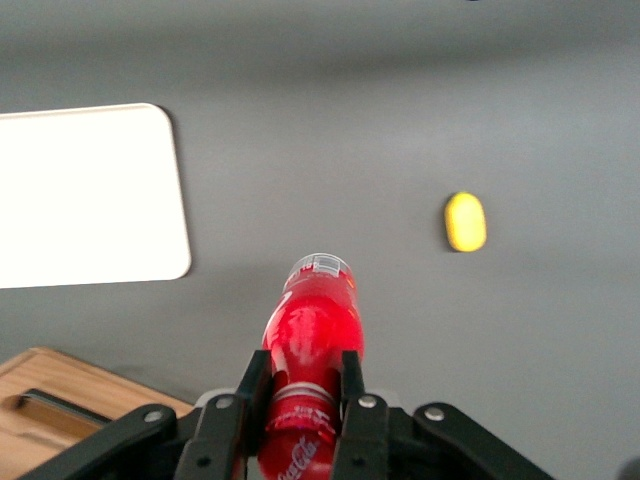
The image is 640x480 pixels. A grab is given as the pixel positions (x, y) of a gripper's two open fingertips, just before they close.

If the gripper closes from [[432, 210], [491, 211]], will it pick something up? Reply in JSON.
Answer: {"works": true}

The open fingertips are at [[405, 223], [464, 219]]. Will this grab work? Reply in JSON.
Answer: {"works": false, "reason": "finger_hits_object"}

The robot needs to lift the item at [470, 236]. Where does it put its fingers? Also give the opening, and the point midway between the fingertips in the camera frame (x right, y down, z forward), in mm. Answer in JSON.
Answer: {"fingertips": [[450, 249], [466, 190]], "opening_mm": 90, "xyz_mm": [199, -30, 573]}

